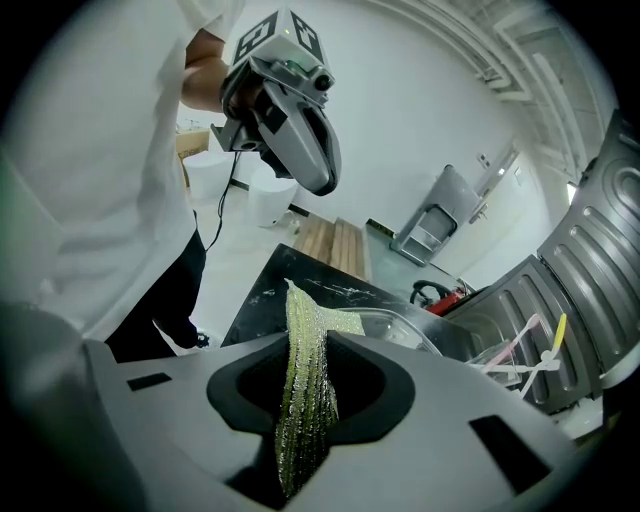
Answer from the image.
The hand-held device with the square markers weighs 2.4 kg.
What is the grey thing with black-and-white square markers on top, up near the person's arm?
A hand-held gripper device
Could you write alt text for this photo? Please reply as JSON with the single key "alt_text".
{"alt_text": "Fisheye view over a grey gripper with black jaws around a glittery yellow-green strip, with a person in a white top holding a similar device beside a black table."}
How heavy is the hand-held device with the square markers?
2.4 kg
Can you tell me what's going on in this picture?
A fisheye view from a gripper shows its jaws around a sparkly yellow-green strip, with a person in a white top nearby holding another grey gripper device in a white-walled room.
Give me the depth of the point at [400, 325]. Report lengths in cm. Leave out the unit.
18.2
